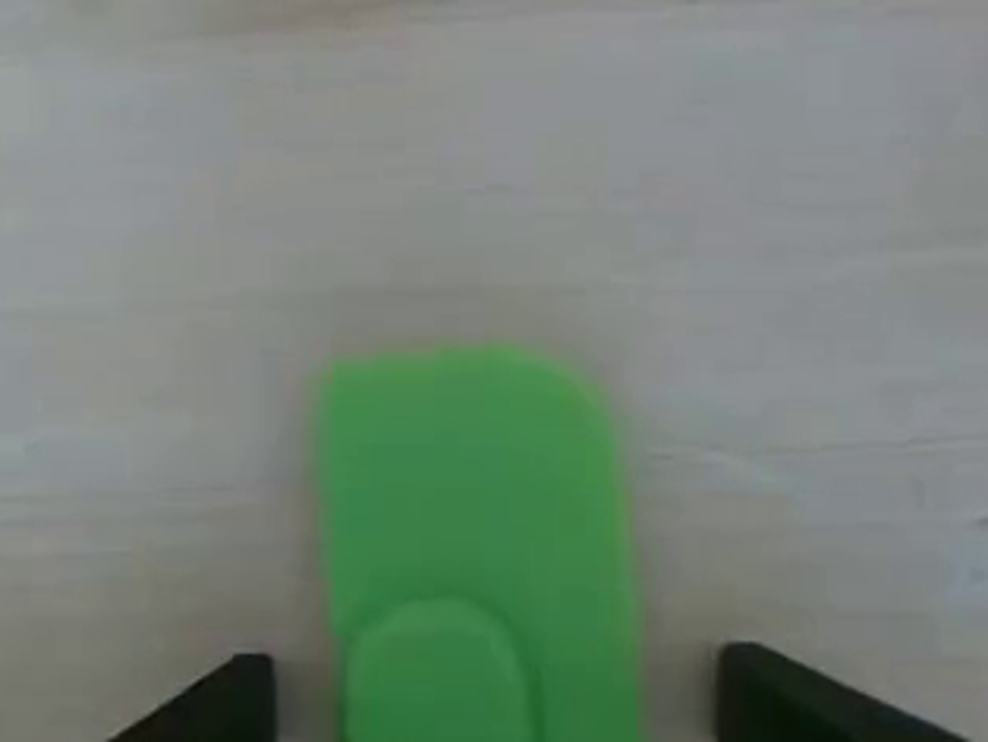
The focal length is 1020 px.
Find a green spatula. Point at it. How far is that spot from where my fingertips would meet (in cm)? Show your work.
Where the fingertips would meet: at (486, 685), depth ≈ 11.0 cm
Green spatula: at (470, 495), depth ≈ 10.0 cm
Ahead = object depth - fingertip depth = 10.0 - 11.0 = -1.0 cm
Right of the fingertips ≈ -0.2 cm
Down from the fingertips ≈ -2.0 cm
Distance = sqrt(ahead^2 + right^2 + down^2) = sqrt((-1.0)^2 + (-0.2)^2 + (-2.0)^2) = 2.2 cm
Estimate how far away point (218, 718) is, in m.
0.09
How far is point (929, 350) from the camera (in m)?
0.10
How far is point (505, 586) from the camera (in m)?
0.10
